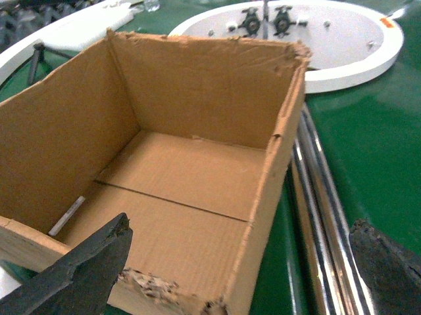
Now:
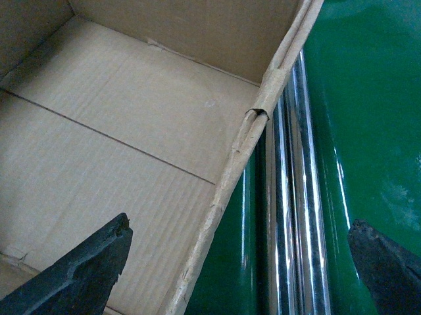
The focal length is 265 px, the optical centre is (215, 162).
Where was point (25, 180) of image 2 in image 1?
hidden
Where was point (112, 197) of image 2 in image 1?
[182, 243]
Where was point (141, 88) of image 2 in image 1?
[192, 167]
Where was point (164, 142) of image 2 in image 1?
[215, 200]
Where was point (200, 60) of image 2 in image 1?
[231, 143]
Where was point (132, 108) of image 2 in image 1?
[188, 181]
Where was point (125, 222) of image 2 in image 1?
on the gripper
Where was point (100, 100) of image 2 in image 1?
[165, 179]
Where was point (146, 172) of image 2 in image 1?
[204, 222]
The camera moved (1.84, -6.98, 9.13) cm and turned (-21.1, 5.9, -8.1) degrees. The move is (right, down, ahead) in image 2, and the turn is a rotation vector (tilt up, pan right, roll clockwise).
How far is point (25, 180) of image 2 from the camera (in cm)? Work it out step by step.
Same point in image 1: hidden, so can't triangulate
Depth by eye ≈ 27.2 cm
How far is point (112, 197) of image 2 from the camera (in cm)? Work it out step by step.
Same point in image 1: (182, 243)
Lens distortion: small
Without the rotation = (182, 243) rotated by (21.1, -5.9, 8.1) degrees = (151, 137)
Parallax in y = 137 − 197 = -60 px
Pixels from centre = 137 − 162 = -25 px
Depth = (focal length × move down − pixels from centre × move ahead) ÷ parallax = (265 × (-6.98) − (-25) × 9.13) ÷ (-60) = (-1849.7 − (-228.25)) ÷ (-60) = -1621.45 ÷ (-60) = 27.0 cm
